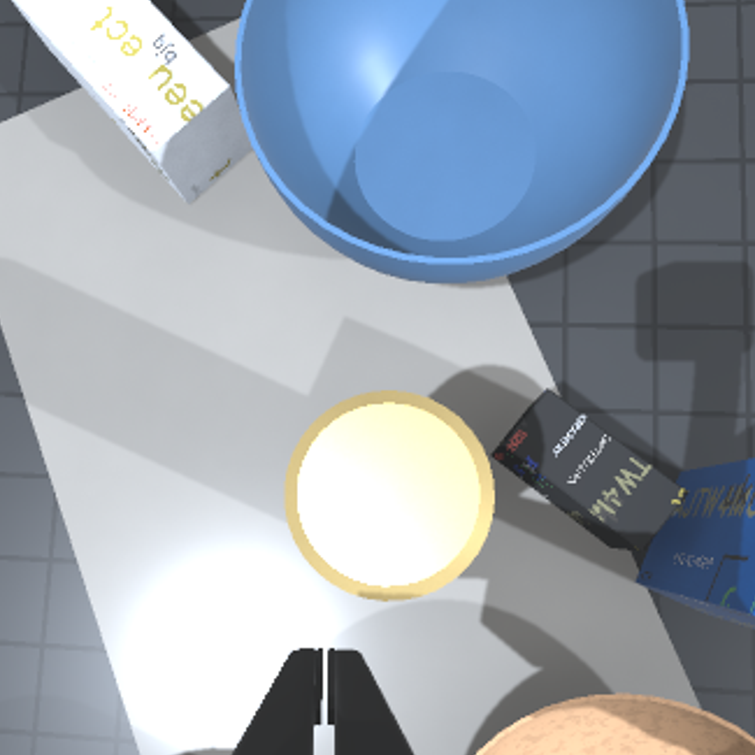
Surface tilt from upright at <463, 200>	90°
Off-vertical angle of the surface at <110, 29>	90°
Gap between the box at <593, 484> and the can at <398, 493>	19 millimeters
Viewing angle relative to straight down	12°
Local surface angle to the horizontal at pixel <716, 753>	51°
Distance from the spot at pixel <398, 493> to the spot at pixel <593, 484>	113 millimeters
